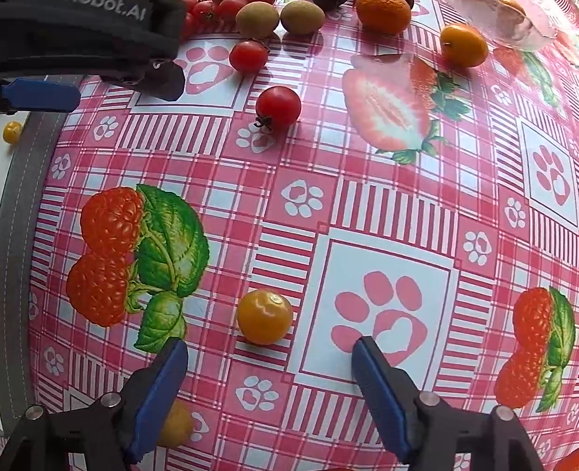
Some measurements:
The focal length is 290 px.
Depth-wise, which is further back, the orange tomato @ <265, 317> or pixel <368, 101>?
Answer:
Pixel <368, 101>
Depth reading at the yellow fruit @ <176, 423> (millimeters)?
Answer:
Around 99 millimetres
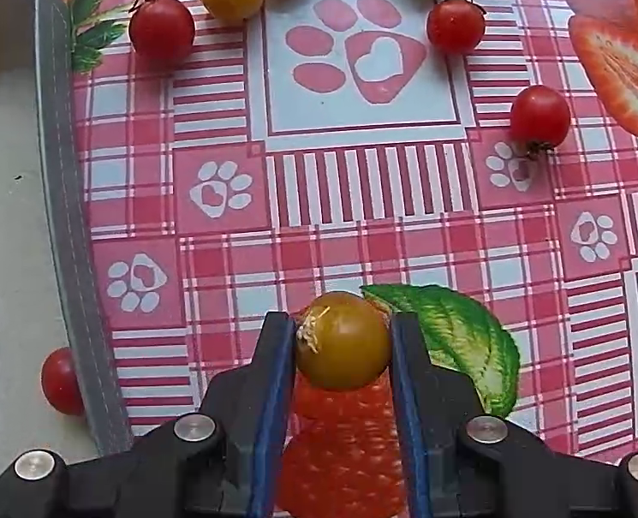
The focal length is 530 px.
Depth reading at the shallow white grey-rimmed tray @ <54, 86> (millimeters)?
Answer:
Around 143 millimetres
